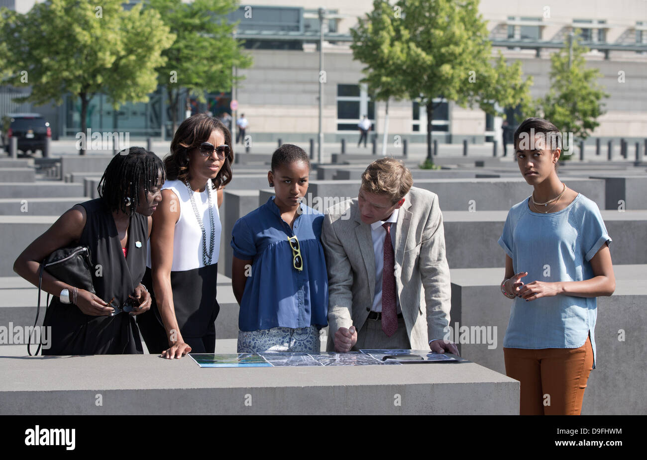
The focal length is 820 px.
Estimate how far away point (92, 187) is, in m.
13.273
